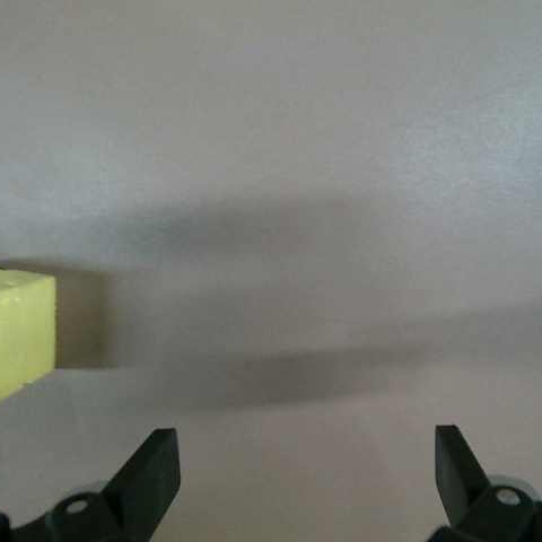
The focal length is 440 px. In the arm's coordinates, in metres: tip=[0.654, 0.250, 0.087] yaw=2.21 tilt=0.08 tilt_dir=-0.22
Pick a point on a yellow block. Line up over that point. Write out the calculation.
Yellow block: at (14, 302)
Where the gripper would land: (326, 349)
Offset right in the image ≈ -0.159 m
Offset up in the image ≈ 0.036 m
Image right, in the arm's axes = (cos(yaw), sin(yaw)) = (cos(2.21), sin(2.21)) = (-0.597, 0.803)
Image up, in the arm's axes = (-sin(yaw), cos(yaw)) = (-0.803, -0.597)
Move = offset right × image right + offset up × image up = -0.159 × (-0.597, 0.803) + 0.036 × (-0.803, -0.597) = (0.066, -0.149) m
Target = tip + move = (0.654, 0.250) + (0.066, -0.149) = (0.720, 0.101) m
Distance to move = √(0.066² + (-0.149)²) = 0.163 m
Lined up before moving (within 0.02 m)? 0.163 ≥ 0.02, so no
